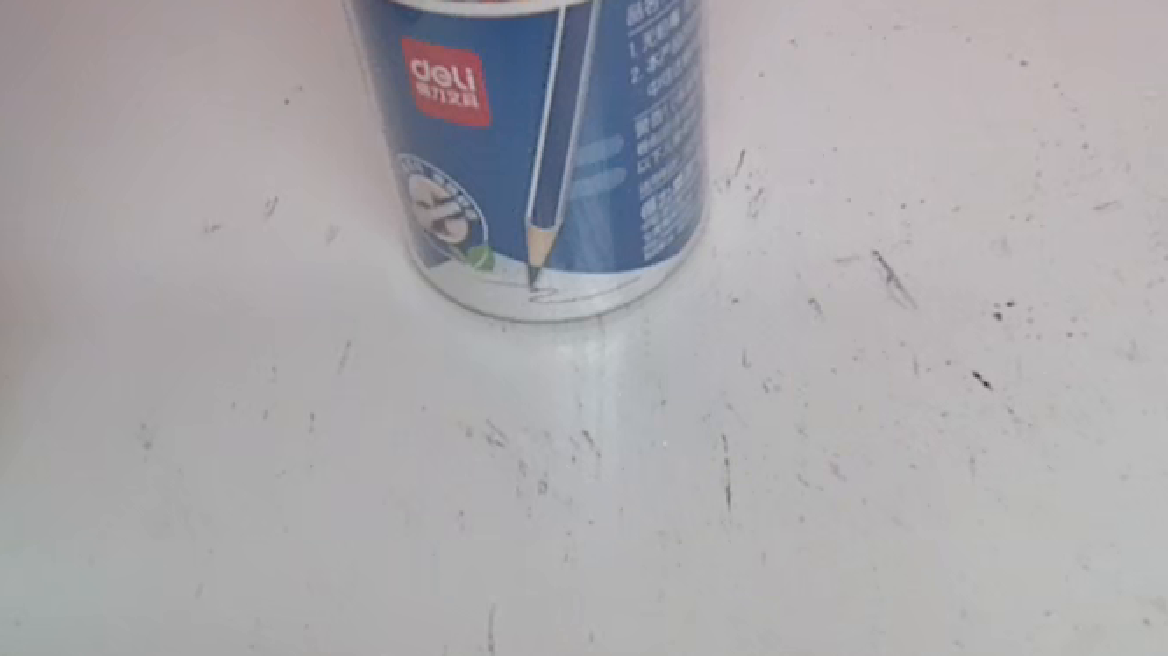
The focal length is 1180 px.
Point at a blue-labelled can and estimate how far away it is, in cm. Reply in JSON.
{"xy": [535, 95], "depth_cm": 19.2}
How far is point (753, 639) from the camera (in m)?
0.19
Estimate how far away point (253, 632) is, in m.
0.20
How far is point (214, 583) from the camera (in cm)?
20.7
